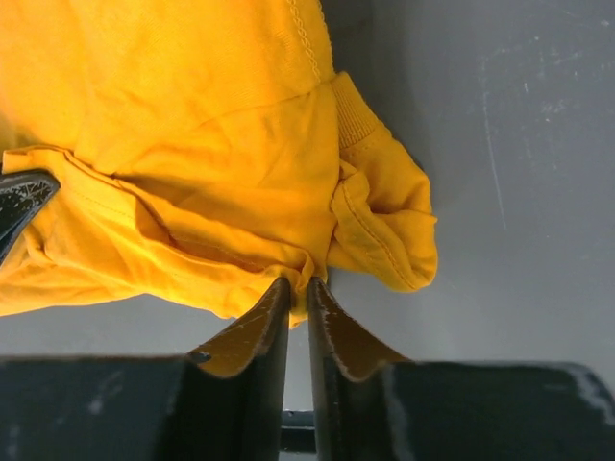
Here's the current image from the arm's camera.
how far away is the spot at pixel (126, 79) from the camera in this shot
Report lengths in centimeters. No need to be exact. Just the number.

13

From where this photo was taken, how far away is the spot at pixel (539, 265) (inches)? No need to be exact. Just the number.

5

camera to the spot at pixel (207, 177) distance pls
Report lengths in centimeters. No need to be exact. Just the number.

14

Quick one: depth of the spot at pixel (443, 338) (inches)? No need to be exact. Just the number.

7

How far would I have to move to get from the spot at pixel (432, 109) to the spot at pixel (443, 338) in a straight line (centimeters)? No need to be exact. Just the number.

10

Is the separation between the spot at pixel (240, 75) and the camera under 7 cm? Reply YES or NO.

NO

